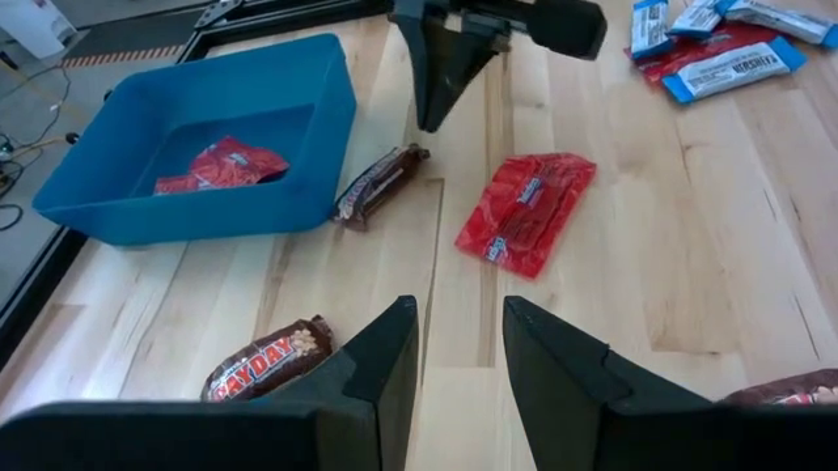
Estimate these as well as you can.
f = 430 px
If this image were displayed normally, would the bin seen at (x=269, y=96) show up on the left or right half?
left
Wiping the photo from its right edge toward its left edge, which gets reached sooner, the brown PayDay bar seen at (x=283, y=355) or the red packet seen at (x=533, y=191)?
the red packet
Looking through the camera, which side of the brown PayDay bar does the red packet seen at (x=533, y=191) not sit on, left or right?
left
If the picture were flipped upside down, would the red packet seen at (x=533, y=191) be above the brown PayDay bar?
no
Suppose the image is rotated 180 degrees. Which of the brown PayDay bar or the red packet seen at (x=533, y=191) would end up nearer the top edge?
the brown PayDay bar
